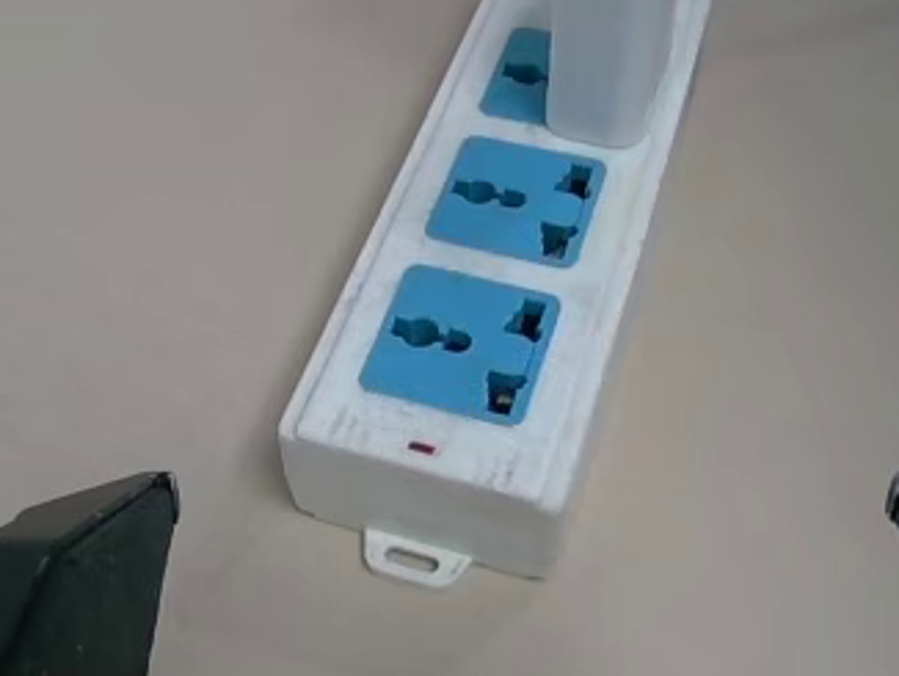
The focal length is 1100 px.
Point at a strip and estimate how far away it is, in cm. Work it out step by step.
Pixel: (481, 291)
Opposite edges: (383, 201), (640, 275)
Size in the image = sqrt((640 - 383)^2 + (275 - 201)^2) = 267 px
Real size ≈ 5.7 cm
Depth = focal length * real size / size in the image = 1100 * 5.7 / 267 = 23.5 cm
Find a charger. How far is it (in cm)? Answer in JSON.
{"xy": [621, 1], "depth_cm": 21.6}
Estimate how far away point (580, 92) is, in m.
0.237
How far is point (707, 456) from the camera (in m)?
0.238
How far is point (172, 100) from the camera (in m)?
0.303
